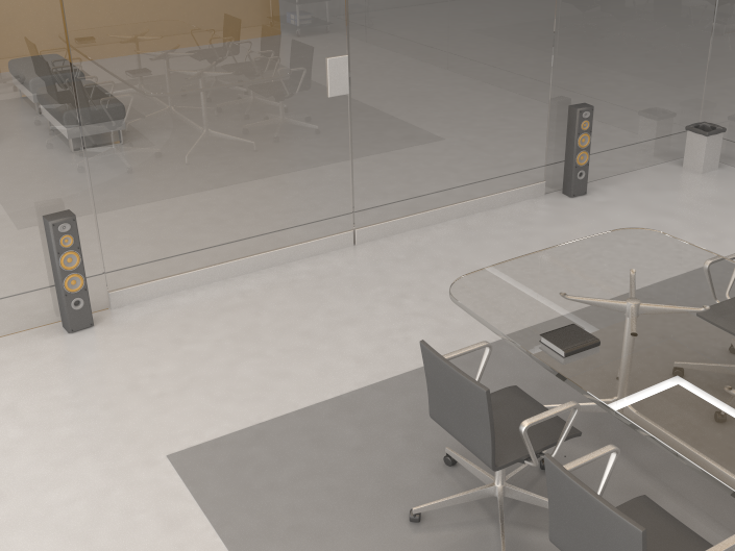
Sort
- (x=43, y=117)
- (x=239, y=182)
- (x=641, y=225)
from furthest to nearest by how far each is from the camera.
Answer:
(x=641, y=225), (x=239, y=182), (x=43, y=117)

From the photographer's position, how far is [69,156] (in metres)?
5.15

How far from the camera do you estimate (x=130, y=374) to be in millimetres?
4959

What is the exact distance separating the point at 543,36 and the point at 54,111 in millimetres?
3448

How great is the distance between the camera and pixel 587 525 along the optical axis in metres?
2.89

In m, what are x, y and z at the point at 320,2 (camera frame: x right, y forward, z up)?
(-0.28, 5.58, 1.66)

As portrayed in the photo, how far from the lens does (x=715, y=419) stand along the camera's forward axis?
10.7ft

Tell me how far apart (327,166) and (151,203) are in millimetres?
1195

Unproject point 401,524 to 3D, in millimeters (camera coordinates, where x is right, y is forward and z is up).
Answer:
(143, 3860, -1033)

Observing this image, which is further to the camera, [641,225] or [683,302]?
[641,225]

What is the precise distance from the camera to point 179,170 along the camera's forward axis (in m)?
5.52

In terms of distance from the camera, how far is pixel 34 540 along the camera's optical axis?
383cm

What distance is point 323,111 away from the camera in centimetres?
588

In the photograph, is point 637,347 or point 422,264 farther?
point 422,264

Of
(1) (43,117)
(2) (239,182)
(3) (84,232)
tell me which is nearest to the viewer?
(1) (43,117)

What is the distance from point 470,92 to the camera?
21.1 ft

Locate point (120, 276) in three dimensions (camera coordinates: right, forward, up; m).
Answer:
(-1.49, 5.58, -0.01)

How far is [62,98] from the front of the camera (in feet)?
16.4

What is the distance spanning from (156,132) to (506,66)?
8.42ft

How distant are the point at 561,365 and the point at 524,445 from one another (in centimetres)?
35

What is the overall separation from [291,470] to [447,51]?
10.6ft

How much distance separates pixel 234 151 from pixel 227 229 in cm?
51

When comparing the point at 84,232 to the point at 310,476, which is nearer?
the point at 310,476
